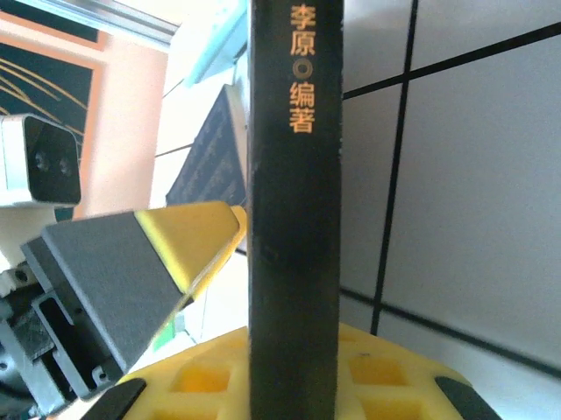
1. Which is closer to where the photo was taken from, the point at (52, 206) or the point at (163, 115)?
Of the point at (52, 206) and the point at (163, 115), the camera is closer to the point at (52, 206).
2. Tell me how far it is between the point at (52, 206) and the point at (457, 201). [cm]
Between the point at (52, 206) and the point at (457, 201), the distance is 19.0 centimeters.
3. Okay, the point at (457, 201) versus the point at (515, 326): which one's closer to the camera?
In this photo, of the point at (457, 201) and the point at (515, 326), the one closer to the camera is the point at (515, 326).
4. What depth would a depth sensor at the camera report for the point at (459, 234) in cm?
The distance between the camera and the point at (459, 234) comes out to 12.2 centimeters.
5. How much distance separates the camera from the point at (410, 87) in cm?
Along the camera's viewing axis, the point at (410, 87) is 14.7 centimeters out.
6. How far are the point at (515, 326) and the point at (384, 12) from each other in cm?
The real-world distance between the point at (515, 326) and the point at (384, 12) is approximately 14.6 centimeters.
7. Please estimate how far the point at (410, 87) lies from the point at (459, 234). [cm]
The point at (410, 87) and the point at (459, 234) sit about 6.6 centimeters from each other.
